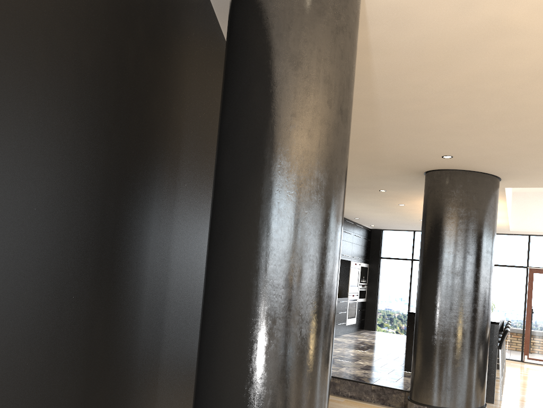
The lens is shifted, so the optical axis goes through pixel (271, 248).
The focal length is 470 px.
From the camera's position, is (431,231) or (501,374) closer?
(431,231)

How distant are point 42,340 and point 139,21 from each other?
0.98 m

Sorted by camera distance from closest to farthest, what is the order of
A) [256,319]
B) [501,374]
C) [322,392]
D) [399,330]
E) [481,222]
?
[256,319] < [322,392] < [481,222] < [501,374] < [399,330]

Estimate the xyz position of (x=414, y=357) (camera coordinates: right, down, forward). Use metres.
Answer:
(1.56, 1.18, 5.12)

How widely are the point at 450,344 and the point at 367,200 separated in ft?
10.3

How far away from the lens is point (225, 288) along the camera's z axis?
173cm

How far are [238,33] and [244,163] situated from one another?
0.52 m

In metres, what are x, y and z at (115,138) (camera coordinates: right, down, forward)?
(-0.44, -0.31, 1.33)

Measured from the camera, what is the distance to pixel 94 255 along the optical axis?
4.14ft

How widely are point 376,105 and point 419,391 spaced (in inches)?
124

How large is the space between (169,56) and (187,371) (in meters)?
1.45

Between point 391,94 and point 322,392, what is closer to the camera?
point 322,392

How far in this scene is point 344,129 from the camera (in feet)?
6.01

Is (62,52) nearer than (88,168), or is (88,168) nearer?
(62,52)

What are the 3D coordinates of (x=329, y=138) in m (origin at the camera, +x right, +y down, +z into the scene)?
(0.22, -0.41, 1.76)

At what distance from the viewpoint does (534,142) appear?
3.87 m

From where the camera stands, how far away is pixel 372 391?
18.7 ft

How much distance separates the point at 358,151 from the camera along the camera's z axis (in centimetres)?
463

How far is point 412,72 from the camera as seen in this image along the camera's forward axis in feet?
9.12

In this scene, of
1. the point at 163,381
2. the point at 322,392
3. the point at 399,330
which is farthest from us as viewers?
the point at 399,330

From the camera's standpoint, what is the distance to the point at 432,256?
16.5 feet

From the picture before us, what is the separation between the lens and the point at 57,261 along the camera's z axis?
1082mm

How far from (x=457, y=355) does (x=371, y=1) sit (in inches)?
153
